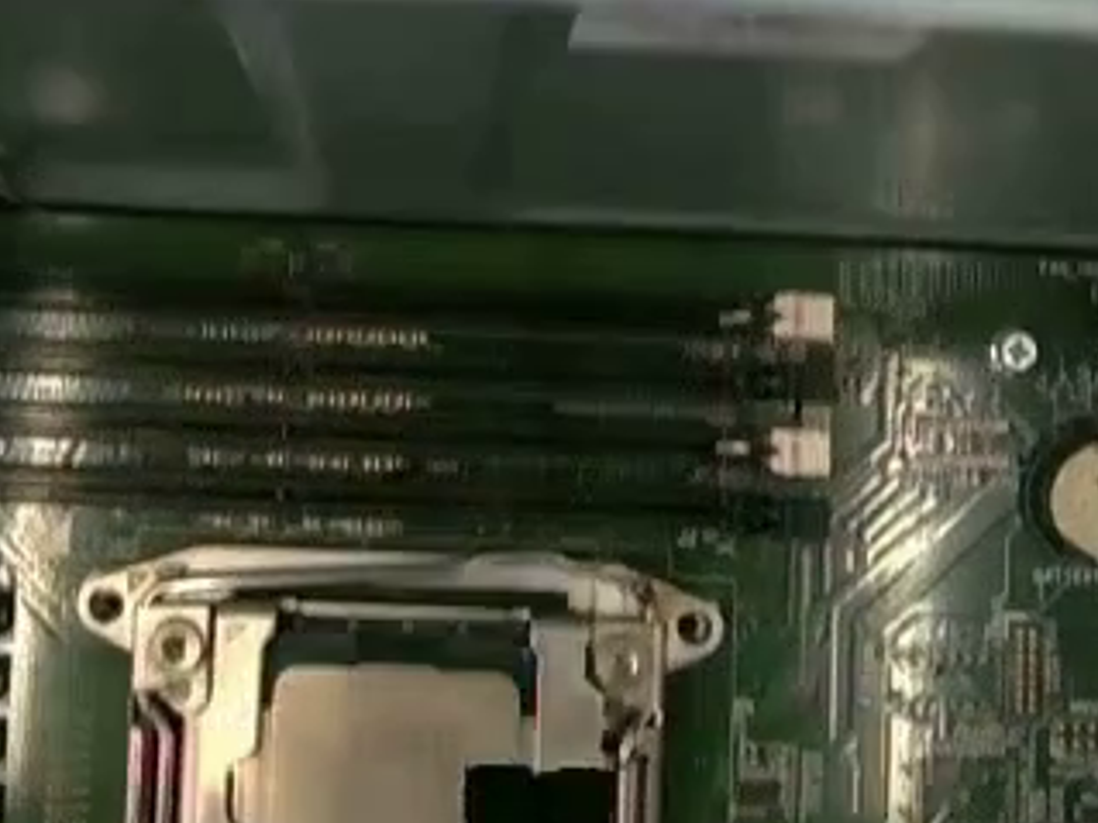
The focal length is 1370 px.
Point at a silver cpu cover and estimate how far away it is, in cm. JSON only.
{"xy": [325, 686], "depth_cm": 20.9}
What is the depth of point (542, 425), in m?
0.220
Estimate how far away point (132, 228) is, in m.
0.221
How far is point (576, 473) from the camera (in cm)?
21.9
